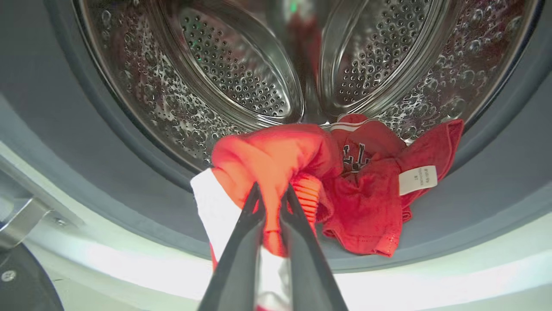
object width the small white label located at 418,179: 19mm
